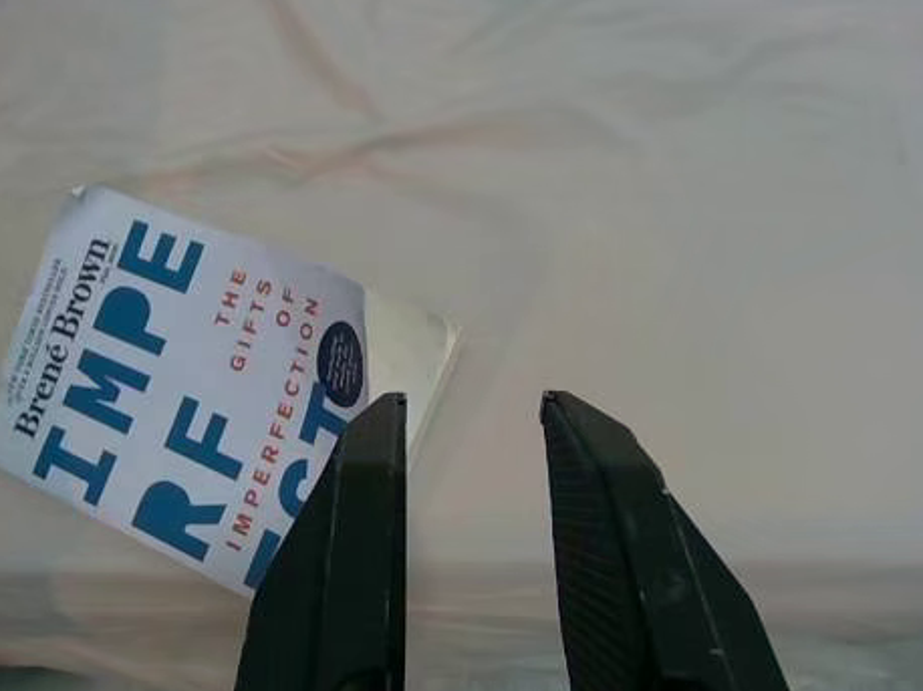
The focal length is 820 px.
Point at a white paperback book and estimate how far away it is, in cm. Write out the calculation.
Location: (186, 371)
Opposite edges: (144, 543), (274, 248)
Size in the image = √((274 - 144)² + (543 - 248)²) = 322 px
Real size ≈ 14.4 cm
Distance from the camera = focal length × real size / size in the image = 820 × 14.4 / 322 = 36.7 cm
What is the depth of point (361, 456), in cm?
8.9
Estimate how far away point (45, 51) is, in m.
0.51
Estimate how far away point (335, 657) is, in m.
0.07
